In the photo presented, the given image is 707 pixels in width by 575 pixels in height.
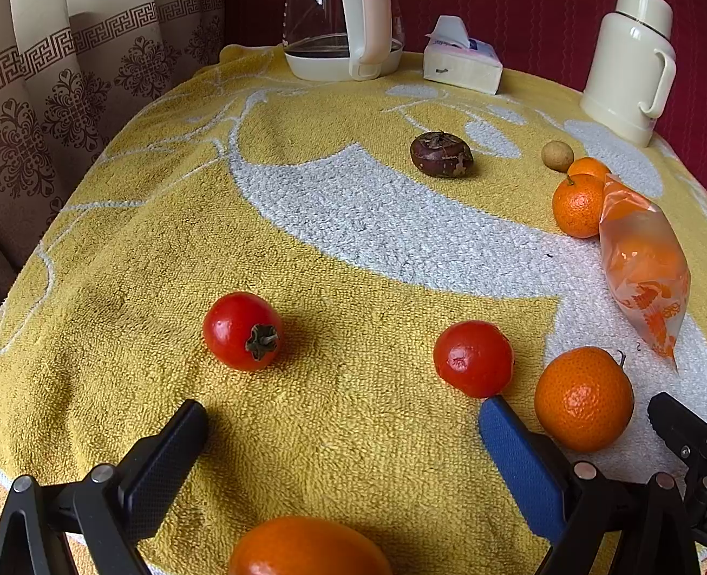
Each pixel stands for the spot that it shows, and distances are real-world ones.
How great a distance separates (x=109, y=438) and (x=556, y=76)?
1.069 meters

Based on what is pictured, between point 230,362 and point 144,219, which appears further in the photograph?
point 144,219

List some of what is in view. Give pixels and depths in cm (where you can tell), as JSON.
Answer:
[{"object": "dark brown fruit", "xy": [441, 154], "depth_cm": 18.7}, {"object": "small yellowish fruit", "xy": [557, 155], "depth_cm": 20.9}, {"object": "tissue pack", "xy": [461, 60], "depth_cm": 30.8}, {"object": "glass kettle", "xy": [344, 14]}, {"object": "tangerine", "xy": [584, 398], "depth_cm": 7.9}]

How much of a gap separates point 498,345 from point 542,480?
0.162ft

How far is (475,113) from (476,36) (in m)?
0.671

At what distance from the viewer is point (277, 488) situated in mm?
89

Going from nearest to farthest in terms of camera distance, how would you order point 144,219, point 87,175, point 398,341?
point 398,341
point 144,219
point 87,175

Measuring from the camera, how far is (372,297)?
142 millimetres

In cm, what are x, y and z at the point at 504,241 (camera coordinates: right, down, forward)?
(8.1, -2.5, 16.5)

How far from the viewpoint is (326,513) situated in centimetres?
8.5

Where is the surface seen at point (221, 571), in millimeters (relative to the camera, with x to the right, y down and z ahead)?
(-40, 88, 69)

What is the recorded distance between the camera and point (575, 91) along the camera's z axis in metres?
0.388

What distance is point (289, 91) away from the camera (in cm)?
29.5

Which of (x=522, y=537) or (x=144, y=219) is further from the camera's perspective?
(x=144, y=219)

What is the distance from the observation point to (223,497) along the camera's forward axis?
3.37 inches

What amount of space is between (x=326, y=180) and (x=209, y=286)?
0.323 feet

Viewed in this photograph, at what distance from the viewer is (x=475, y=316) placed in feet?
0.446

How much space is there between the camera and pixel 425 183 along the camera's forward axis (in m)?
0.196
